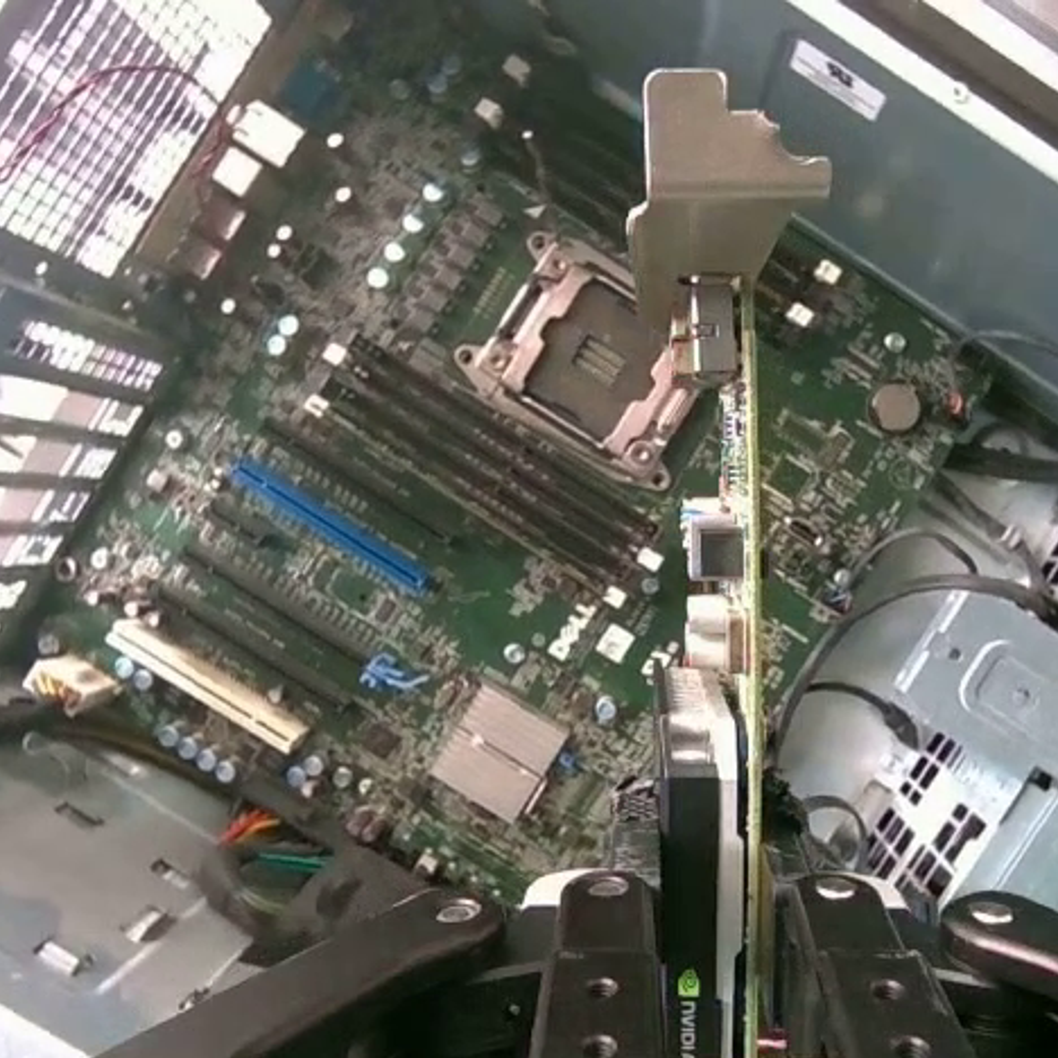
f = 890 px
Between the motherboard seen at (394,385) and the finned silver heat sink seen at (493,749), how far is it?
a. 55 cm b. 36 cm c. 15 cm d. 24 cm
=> c
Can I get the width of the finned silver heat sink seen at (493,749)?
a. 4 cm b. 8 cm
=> a
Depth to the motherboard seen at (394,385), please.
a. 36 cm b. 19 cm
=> a
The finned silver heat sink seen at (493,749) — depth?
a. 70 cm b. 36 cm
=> b
